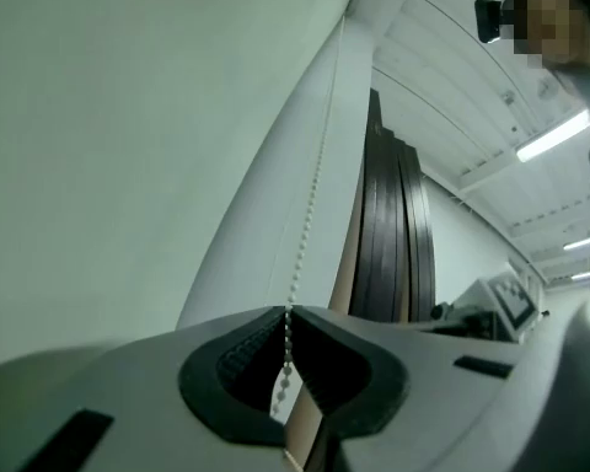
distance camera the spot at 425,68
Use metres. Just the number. 0.979
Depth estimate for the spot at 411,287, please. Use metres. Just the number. 0.545
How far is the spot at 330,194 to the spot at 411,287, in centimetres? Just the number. 44.6
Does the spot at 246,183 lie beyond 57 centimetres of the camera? Nope
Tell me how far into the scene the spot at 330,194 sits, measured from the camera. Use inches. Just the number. 13.1
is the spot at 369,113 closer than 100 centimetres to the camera Yep
